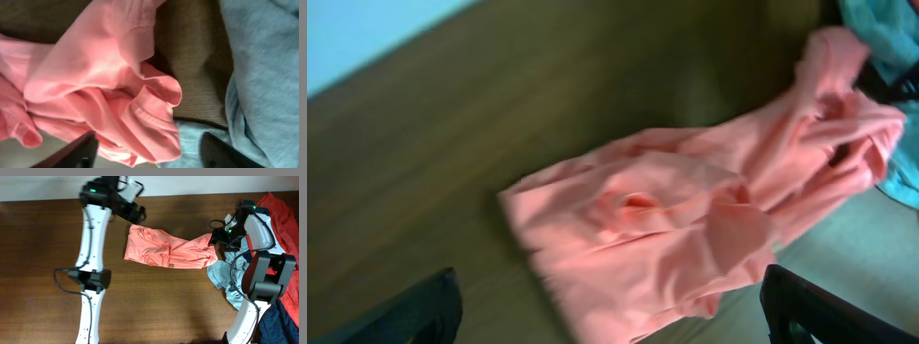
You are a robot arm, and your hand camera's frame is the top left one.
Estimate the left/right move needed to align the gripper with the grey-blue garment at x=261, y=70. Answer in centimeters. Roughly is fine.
Right by 6 centimeters.
